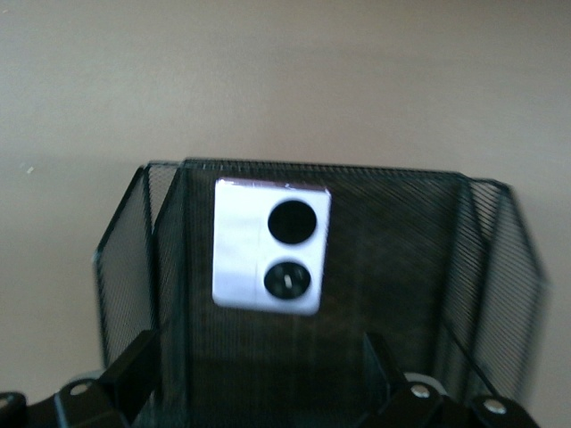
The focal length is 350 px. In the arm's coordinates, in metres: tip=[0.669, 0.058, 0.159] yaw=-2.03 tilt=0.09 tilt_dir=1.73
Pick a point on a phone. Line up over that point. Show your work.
Phone: pixel (273, 258)
Where the gripper would land: (278, 284)
Gap right in the image ≈ -0.003 m
Gap up in the image ≈ 0.019 m
Image right, in the arm's axes = (cos(yaw), sin(yaw)) = (cos(-2.03), sin(-2.03)) = (-0.443, -0.896)
Image up, in the arm's axes = (-sin(yaw), cos(yaw)) = (0.896, -0.443)
Move = gap right × image right + gap up × image up = -0.003 × (-0.443, -0.896) + 0.019 × (0.896, -0.443) = (0.018, -0.006) m
New position = tip + move = (0.669, 0.058) + (0.018, -0.006) = (0.687, 0.052) m
Distance to move = √(0.018² + (-0.006)²) = 0.019 m
Already lined up (within 0.02 m)? 0.019 < 0.02, so yes
